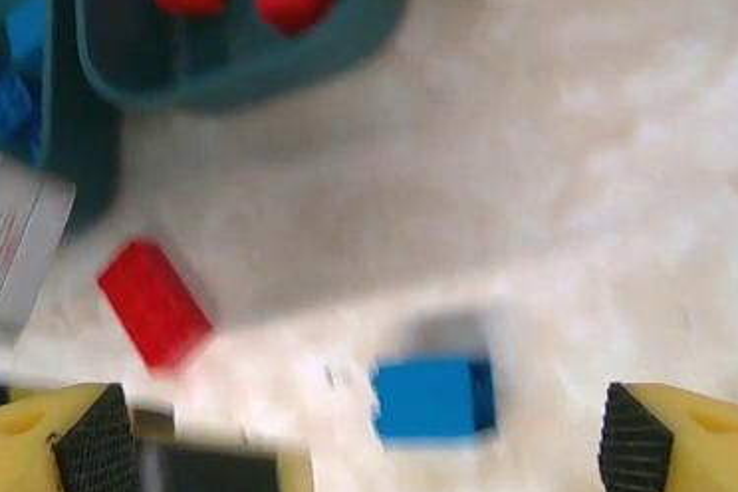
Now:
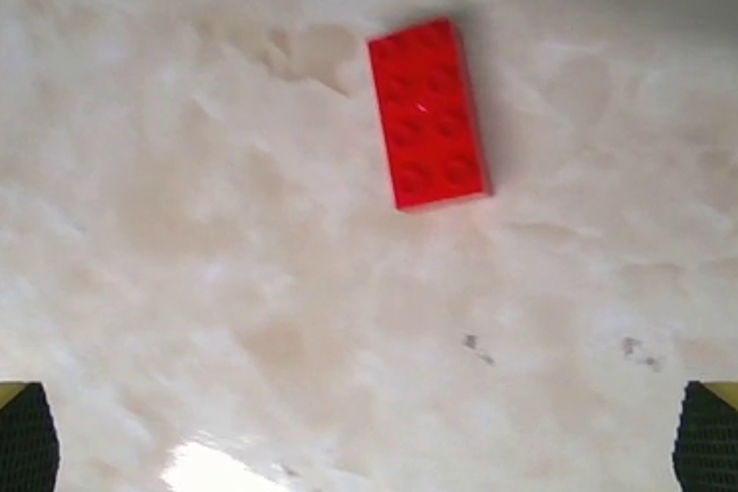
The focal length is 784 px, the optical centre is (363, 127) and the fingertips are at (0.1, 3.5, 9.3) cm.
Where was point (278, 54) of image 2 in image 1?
[60, 321]
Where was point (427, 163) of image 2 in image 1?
[159, 333]
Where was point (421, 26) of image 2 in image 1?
[121, 252]
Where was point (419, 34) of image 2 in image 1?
[121, 257]
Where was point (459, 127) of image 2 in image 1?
[173, 299]
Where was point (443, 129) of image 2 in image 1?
[158, 306]
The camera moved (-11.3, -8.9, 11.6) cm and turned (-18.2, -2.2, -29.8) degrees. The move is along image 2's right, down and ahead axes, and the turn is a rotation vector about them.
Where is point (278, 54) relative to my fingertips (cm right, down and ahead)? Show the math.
In image 1: (60, 321)
Lens distortion: small
With the camera's turn undone = (60, 321) rotated by (18.2, 2.2, 29.8) degrees = (100, -88)
Disparity in x = 100 − 278 = -178 px
Pixels from centre = 100 − 363 = -263 px
Depth = (focal length × move right − pixels from centre × move ahead) / disparity = (784 × (-11.3) − (-263) × 11.6) / (-178) = (-8859.2 − (-3050.8)) / (-178) = -5808.4 / (-178) = 32.6 cm
Right of the camera = (x − centre x) × depth / focal length = (278 − 363) × 32.6 / 784 = -3.5 cm
Down from the camera = (y − centre y) × depth / focal length = (54 − 127) × 32.6 / 784 = -3.0 cm
From the fingertips = (right, down, depth) − fingertips = (-3.5, -3.0, 32.6) − (0.1, 3.5, 9.3) = (-3.6, -6.5, 23.3) cm
Between the fingers? no
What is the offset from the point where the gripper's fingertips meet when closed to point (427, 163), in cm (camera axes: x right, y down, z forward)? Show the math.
In image 1: (159, 333)
Lens distortion: small
With the camera's turn undone = (159, 333) rotated by (18.2, 2.2, 29.8) degrees = (181, -28)
Disparity in x = 181 − 427 = -246 px
Pixels from centre = 181 − 363 = -182 px
Depth = (focal length × move right − pixels from centre × move ahead) / disparity = (784 × (-11.3) − (-182) × 11.6) / (-246) = (-8859.2 − (-2111.2)) / (-246) = -6748 / (-246) = 27.4 cm
Right of the camera = (x − centre x) × depth / focal length = (427 − 363) × 27.4 / 784 = 2.2 cm
Down from the camera = (y − centre y) × depth / focal length = (163 − 127) × 27.4 / 784 = 1.3 cm
From the fingertips = (right, down, depth) − fingertips = (2.2, 1.3, 27.4) − (0.1, 3.5, 9.3) = (2.1, -2.2, 18.1) cm
Between the fingers? no
